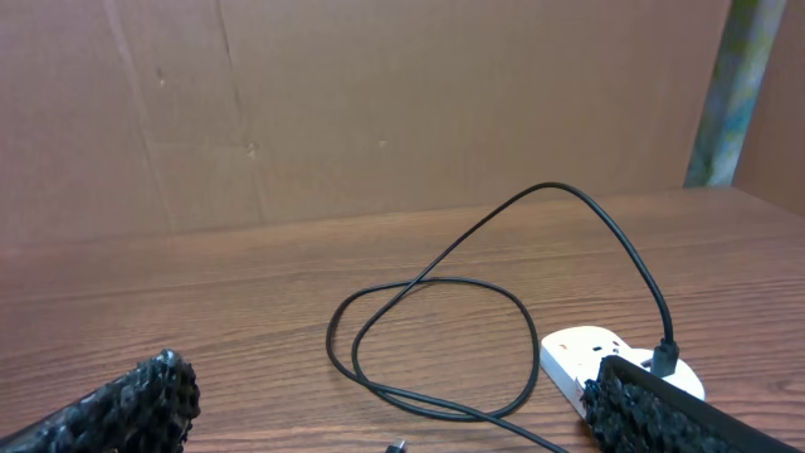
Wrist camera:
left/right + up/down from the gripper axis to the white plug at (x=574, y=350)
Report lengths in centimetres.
The sideways and vertical offset from the gripper's axis to the white plug at (x=574, y=350) is 13.5 centimetres to the right and 14.9 centimetres down.

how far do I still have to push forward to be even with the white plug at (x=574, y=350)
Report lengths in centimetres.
17.6 centimetres in the pointing direction.

